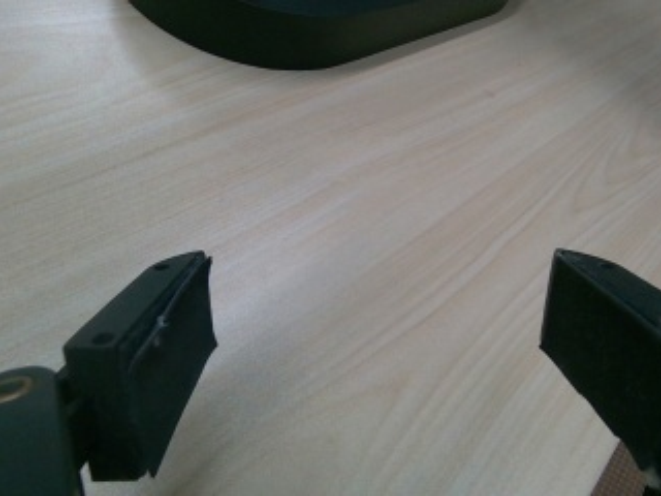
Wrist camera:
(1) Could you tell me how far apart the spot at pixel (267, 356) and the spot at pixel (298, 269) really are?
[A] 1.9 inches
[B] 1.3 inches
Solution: B
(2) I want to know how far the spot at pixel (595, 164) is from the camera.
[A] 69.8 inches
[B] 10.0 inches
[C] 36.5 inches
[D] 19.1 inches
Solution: B
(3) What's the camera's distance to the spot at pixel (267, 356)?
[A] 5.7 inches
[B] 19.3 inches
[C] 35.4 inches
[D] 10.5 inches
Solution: A
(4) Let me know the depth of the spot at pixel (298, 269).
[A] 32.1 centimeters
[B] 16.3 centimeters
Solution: B
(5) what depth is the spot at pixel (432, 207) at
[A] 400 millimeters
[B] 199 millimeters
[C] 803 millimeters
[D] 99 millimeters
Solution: B
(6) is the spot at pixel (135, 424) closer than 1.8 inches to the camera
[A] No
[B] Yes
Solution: A
